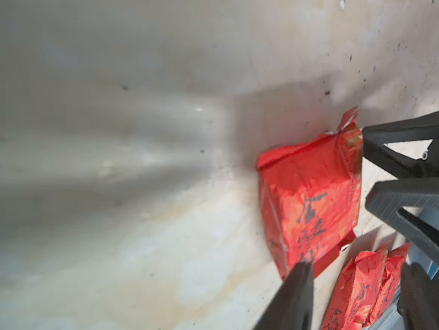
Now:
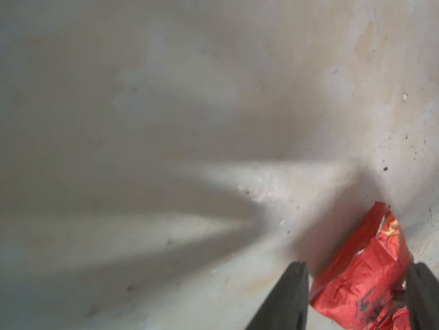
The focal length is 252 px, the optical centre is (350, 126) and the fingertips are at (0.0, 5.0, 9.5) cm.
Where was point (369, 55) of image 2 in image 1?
out of view
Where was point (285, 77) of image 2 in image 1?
out of view
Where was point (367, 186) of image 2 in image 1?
[305, 109]
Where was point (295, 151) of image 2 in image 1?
[193, 43]
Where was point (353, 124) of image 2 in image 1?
[272, 23]
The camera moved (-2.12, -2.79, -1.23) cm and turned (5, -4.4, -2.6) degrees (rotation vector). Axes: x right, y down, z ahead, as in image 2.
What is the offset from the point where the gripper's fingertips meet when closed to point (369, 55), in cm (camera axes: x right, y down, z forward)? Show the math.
Match in image 1: out of view, so can't triangulate
Depth: about 10.4 cm
Right of the camera: about 0.8 cm
Down from the camera: about -2.7 cm
From the fingertips = (right, down, depth) - fingertips = (0.8, -2.7, 10.4) - (0.0, 5.0, 9.5) = (0.8, -7.7, 0.9) cm
Between the fingers? no
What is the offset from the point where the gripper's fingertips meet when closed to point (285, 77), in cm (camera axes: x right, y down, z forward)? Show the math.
Match in image 1: out of view, so can't triangulate
Depth: about 8.2 cm
Right of the camera = (x - centre x) * depth / focal length = (285 - 350) * 8.2 / 252 = -2.1 cm
Down from the camera = (y - centre y) * depth / focal length = (77 - 126) * 8.2 / 252 = -1.6 cm
From the fingertips = (right, down, depth) - fingertips = (-2.1, -1.6, 8.2) - (0.0, 5.0, 9.5) = (-2.1, -6.6, -1.3) cm
Between the fingers? no
